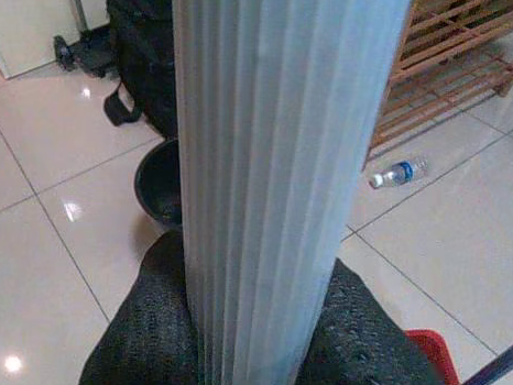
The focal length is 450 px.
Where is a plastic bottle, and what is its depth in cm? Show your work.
Position in the image: (412, 169)
Edge pixels: (370, 183), (428, 164)
Size in the image = sqrt((428 - 370)**2 + (183 - 164)**2) = 61 px
Actual size ~ 14.9 cm
Depth = focal length * actual size / size in the image = 450 * 14.9 / 61 = 109.9 cm
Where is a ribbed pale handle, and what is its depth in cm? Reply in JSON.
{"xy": [258, 235], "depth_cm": 5.6}
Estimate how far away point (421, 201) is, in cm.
100.8
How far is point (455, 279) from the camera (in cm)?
88.9
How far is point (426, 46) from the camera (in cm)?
99.9
